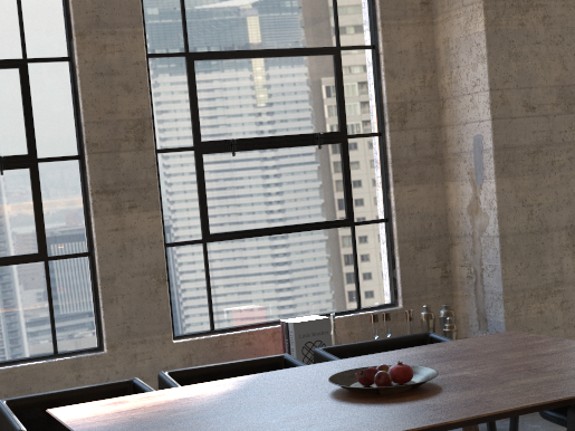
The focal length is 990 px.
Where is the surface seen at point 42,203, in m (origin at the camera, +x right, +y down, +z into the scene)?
(-1.55, -0.08, 6.18)

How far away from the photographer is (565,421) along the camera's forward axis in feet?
15.2

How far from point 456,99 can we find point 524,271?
51.7 inches

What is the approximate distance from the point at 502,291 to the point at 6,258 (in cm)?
338

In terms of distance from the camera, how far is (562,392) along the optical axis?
369 centimetres

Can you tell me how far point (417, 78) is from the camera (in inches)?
289

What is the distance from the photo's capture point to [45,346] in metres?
6.18

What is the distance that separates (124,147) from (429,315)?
2357mm

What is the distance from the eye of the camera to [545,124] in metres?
7.14

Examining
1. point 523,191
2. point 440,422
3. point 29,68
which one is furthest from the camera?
point 523,191

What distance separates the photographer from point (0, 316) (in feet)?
19.9

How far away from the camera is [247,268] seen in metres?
6.82

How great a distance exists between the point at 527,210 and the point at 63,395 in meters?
3.81

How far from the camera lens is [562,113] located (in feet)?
23.6

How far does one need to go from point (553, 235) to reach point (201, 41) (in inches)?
111

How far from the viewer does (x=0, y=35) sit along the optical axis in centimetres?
608

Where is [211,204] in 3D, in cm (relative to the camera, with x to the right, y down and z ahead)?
(-52, -7, 670)

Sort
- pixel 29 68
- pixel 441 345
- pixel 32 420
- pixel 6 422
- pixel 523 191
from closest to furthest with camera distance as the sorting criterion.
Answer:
1. pixel 6 422
2. pixel 32 420
3. pixel 441 345
4. pixel 29 68
5. pixel 523 191

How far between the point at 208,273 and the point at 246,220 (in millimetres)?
456

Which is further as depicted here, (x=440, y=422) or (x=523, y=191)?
(x=523, y=191)

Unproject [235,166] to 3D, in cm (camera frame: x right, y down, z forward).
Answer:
(-36, -33, 678)

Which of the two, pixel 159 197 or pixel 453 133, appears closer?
pixel 159 197

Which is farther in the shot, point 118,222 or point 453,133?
point 453,133
